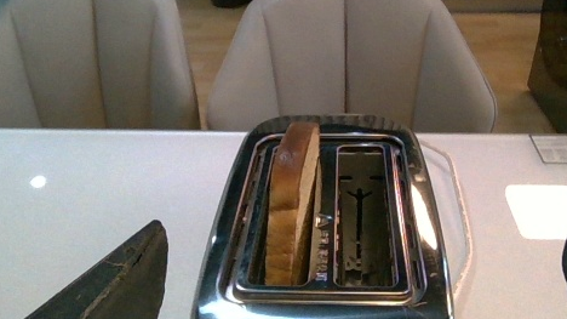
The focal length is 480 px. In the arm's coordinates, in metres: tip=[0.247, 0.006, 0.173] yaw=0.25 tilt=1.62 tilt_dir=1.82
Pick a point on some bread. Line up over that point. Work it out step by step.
Bread: at (295, 201)
Where the gripper would land: below the image
Error right in the image ≈ -0.029 m
Error up in the image ≈ 0.167 m
Image right, in the arm's axes = (cos(yaw), sin(yaw)) = (cos(0.25), sin(0.25)) = (0.969, 0.247)
Image up, in the arm's axes = (-sin(yaw), cos(yaw)) = (-0.247, 0.969)
Move = error right · image right + error up · image up = -0.029 · (0.969, 0.247) + 0.167 · (-0.247, 0.969) = (-0.069, 0.155) m
New position = tip + move = (0.247, 0.006) + (-0.069, 0.155) = (0.178, 0.161) m
Length of the move = √((-0.069)² + 0.155²) = 0.170 m
Lined up already (within 0.02 m)? 0.170 ≥ 0.02, so no
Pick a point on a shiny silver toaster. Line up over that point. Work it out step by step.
Shiny silver toaster: at (325, 286)
Where the gripper would land: below the image
Error right in the image ≈ -0.012 m
Error up in the image ≈ 0.133 m
Image right, in the arm's axes = (cos(yaw), sin(yaw)) = (cos(0.25), sin(0.25)) = (0.969, 0.247)
Image up, in the arm's axes = (-sin(yaw), cos(yaw)) = (-0.247, 0.969)
Move = error right · image right + error up · image up = -0.012 · (0.969, 0.247) + 0.133 · (-0.247, 0.969) = (-0.044, 0.126) m
New position = tip + move = (0.247, 0.006) + (-0.044, 0.126) = (0.203, 0.132) m
Length of the move = √((-0.044)² + 0.126²) = 0.133 m
Lined up already (within 0.02 m)? 0.133 ≥ 0.02, so no
